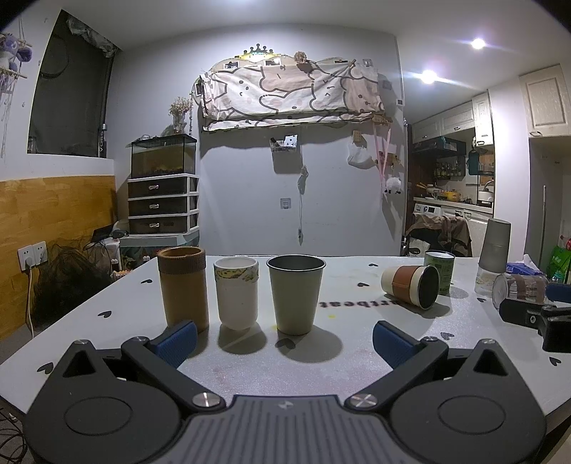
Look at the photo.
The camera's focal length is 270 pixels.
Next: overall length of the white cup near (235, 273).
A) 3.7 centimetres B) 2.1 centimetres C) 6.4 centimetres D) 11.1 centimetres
D)
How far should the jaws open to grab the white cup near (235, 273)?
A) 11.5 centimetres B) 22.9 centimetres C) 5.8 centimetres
C)
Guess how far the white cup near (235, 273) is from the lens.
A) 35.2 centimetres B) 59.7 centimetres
A)
